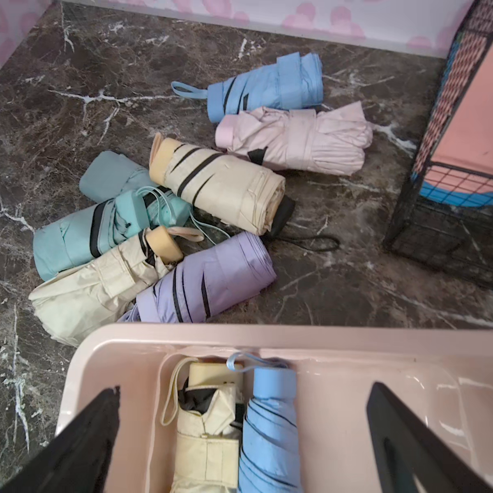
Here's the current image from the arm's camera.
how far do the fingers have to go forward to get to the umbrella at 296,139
Around 10.7 in.

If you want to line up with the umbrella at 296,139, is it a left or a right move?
Right.

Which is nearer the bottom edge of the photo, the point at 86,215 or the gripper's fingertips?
The gripper's fingertips.

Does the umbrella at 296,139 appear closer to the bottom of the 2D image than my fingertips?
No.

